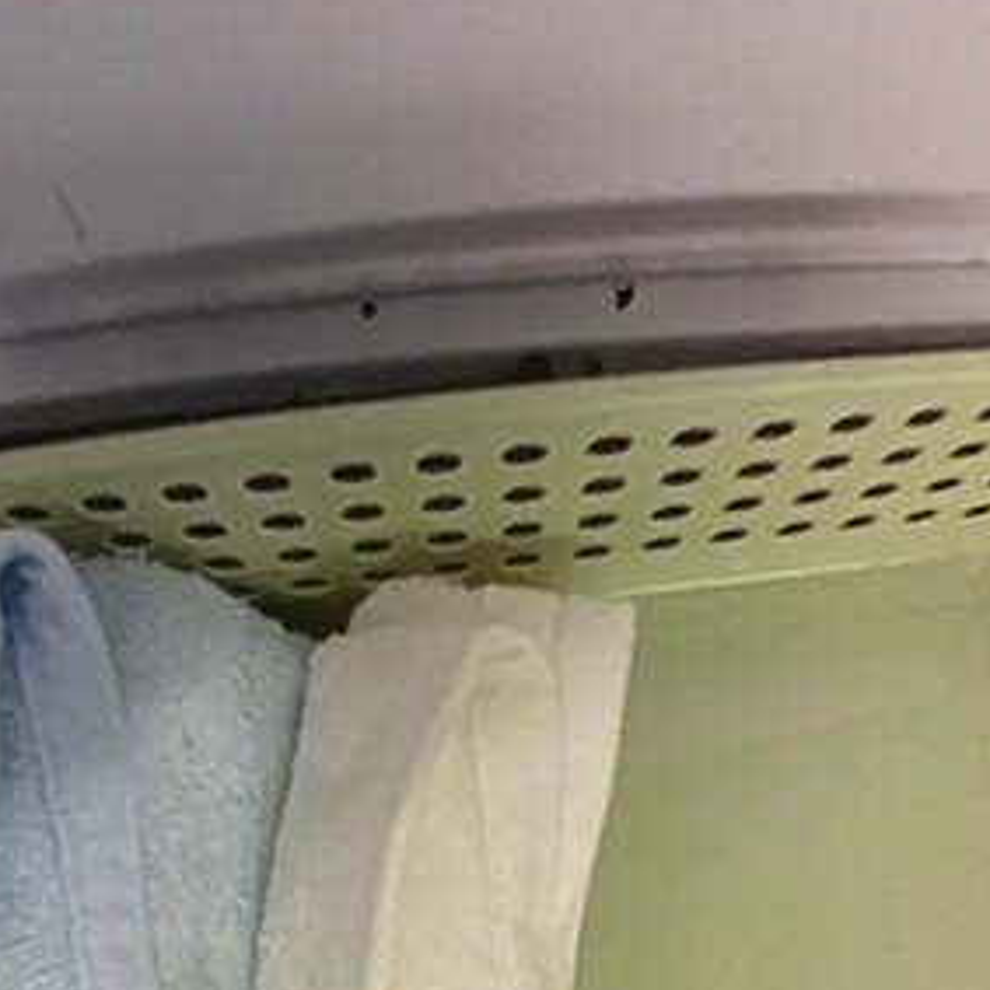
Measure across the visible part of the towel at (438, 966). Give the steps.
Real size ≈ 5.4 cm
Opposite edges: (263, 950), (570, 979)
Apparent size = √((570 − 263)² + (979 − 950)²) = 308 px
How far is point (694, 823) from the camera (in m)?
0.246
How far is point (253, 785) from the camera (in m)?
0.216
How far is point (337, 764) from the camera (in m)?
0.206
